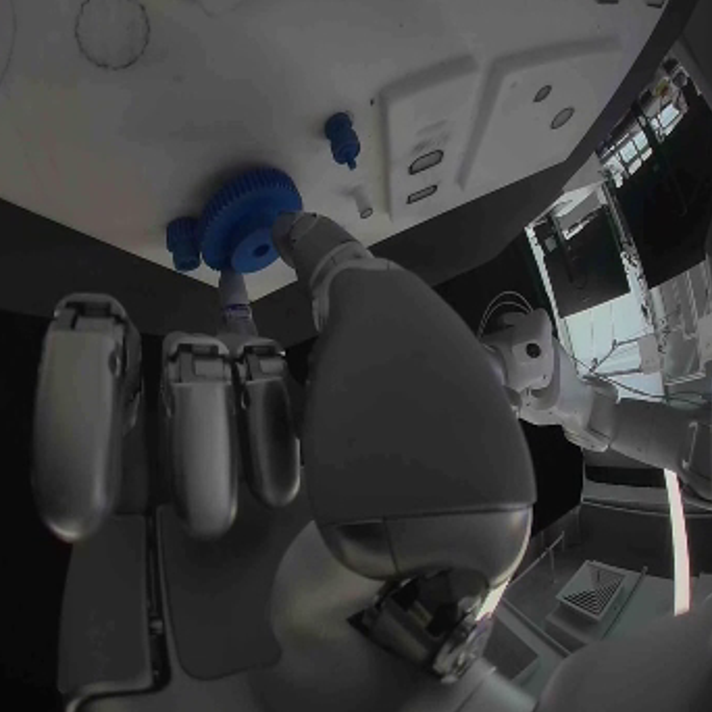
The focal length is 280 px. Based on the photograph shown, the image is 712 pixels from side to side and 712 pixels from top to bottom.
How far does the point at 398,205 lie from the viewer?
0.198 meters

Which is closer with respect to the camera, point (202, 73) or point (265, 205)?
point (202, 73)

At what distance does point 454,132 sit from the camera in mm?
140

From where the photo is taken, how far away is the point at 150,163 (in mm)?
83

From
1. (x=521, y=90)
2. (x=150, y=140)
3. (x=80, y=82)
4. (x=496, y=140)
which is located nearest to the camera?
(x=80, y=82)

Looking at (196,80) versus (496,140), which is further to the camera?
(496,140)

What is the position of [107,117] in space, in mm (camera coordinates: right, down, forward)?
(-84, -65, 55)

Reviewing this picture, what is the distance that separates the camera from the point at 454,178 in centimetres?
19.9

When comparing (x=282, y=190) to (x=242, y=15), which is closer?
(x=242, y=15)

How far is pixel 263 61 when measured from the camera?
0.231 ft

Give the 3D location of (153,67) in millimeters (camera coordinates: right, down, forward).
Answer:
(-61, -72, 52)

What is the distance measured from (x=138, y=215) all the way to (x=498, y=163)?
259 millimetres

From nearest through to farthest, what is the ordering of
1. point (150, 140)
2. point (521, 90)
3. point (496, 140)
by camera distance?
point (150, 140) → point (521, 90) → point (496, 140)

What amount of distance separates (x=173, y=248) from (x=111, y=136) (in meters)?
0.064

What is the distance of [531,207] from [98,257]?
520mm

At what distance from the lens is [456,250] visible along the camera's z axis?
435 mm

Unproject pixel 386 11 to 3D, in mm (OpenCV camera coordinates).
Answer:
(17, -95, 68)

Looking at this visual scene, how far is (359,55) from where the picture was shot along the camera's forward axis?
83 mm

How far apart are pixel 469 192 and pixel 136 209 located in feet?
0.860

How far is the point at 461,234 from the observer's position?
1.186ft

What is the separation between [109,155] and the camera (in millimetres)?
68

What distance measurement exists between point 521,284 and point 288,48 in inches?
58.76

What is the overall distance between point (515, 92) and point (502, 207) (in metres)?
0.226
